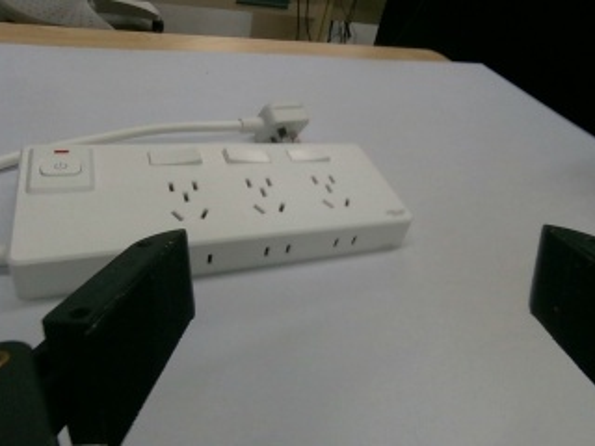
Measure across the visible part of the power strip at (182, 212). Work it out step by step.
Real size ~ 20.9 cm
Endpoints: (15, 223), (397, 198)
Apparent size = sqrt((397 - 15)**2 + (223 - 198)**2) = 383 px
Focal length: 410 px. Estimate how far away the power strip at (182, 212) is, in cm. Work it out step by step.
Distance from the camera = focal length * real size / apparent size = 410 * 20.9 / 383 = 22.4 cm
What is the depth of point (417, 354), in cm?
21.4
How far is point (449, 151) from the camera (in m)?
0.397
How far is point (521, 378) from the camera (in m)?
0.220
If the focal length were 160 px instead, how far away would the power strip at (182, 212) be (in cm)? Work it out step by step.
Distance from the camera = focal length * real size / apparent size = 160 * 20.9 / 383 = 8.7 cm
